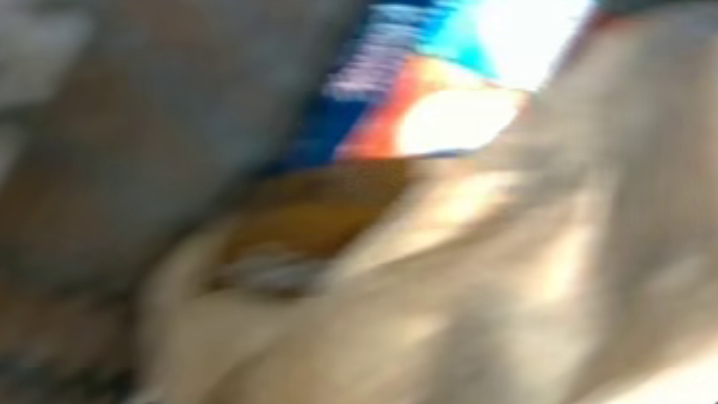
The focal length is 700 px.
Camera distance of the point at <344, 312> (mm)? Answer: Its depth is about 215 mm.
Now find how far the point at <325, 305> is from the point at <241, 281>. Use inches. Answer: Somewhere around 1.4 in.
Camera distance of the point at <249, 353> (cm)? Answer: It's about 21.5 cm away.
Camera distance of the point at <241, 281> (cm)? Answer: It's roughly 23.8 cm from the lens.
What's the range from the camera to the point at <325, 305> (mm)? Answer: 218 mm or so.
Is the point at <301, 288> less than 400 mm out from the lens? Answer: Yes
